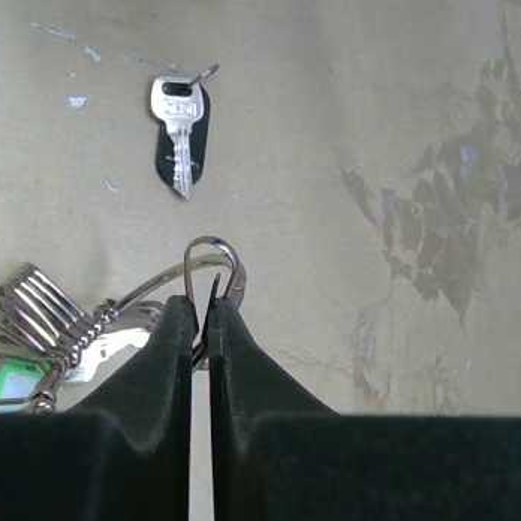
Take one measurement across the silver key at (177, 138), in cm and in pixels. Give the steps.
True size ≈ 5.1 cm
Opposite edges: (177, 77), (177, 192)
Apparent size = 192 - 77 = 115 px
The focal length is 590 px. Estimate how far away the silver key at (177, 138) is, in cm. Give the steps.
Distance from the camera = focal length · true size / apparent size = 590 · 5.1 / 115 = 26.2 cm
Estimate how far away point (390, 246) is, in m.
0.317
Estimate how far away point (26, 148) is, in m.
0.228
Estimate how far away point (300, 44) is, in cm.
29.5
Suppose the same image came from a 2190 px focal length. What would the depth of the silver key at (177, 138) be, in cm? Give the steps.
Distance from the camera = focal length · true size / apparent size = 2190 · 5.1 / 115 = 97.1 cm
